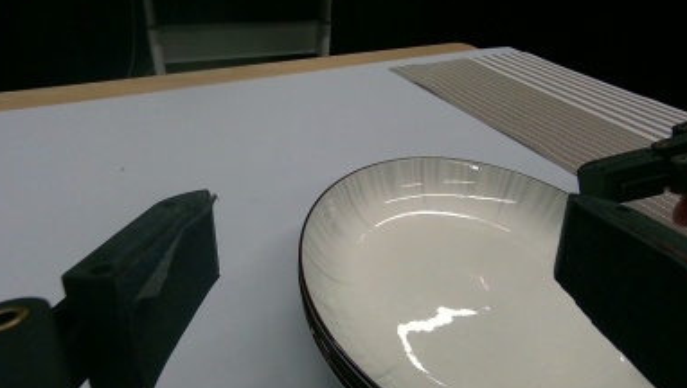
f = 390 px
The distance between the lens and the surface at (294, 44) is 71 in.
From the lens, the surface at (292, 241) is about 10 in away.
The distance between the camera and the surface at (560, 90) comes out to 20 in.
